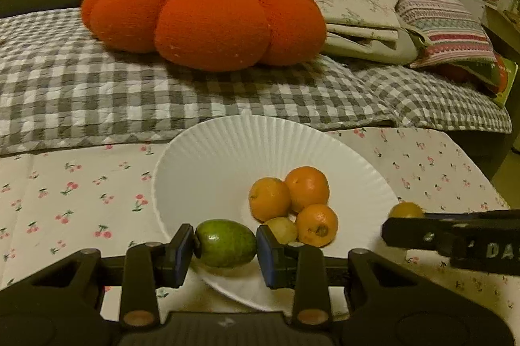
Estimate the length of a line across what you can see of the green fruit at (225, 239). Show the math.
Actual span ~ 2.4 cm
Edge pixels: (225, 219), (225, 267)
Span in the image = 267 - 219 = 48 px
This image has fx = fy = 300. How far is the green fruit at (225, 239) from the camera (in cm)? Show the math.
Depth = focal length * actual span / span in the image = 300 * 2.4 / 48 = 15.0 cm
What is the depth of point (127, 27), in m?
0.296
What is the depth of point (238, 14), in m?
0.298
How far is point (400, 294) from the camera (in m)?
0.062
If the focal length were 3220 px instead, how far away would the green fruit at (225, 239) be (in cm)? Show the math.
Depth = focal length * actual span / span in the image = 3220 * 2.4 / 48 = 161.0 cm
